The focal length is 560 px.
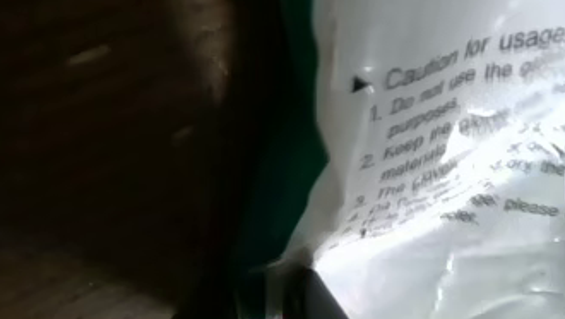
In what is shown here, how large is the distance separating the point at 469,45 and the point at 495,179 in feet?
0.11

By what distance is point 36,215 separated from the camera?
7.4 centimetres

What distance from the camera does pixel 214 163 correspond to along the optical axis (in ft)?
0.27

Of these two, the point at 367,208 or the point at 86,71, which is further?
the point at 367,208

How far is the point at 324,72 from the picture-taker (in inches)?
3.00

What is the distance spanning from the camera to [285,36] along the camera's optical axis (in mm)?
76

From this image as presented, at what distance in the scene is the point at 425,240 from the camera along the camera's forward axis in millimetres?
108

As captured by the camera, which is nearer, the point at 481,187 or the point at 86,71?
the point at 86,71

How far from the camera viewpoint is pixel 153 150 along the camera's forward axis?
0.254 ft

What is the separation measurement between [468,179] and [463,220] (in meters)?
0.01

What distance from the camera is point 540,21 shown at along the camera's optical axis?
8.6cm

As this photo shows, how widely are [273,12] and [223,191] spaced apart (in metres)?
0.03

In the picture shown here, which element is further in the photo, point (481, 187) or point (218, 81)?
point (481, 187)

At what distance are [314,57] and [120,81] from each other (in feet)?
0.09

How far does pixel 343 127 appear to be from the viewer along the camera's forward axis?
0.08m

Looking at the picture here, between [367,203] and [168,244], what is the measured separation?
32 millimetres

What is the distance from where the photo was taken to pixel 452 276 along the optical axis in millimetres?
118

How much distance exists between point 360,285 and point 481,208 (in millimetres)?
27

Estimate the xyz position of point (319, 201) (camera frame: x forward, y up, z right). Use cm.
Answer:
(8.7, -0.6, 0.5)

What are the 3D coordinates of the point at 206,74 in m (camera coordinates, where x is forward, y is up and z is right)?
(0.075, 0.012, -0.010)

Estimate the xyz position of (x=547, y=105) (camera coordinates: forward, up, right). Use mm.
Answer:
(100, 10, 47)
